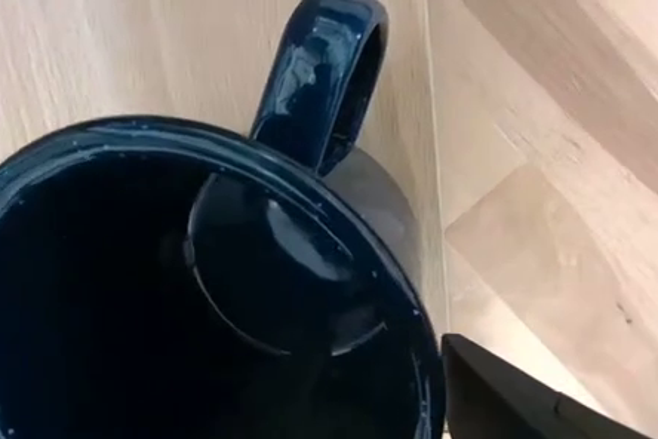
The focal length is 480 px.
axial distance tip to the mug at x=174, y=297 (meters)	0.038
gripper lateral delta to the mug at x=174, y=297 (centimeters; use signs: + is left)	6.4
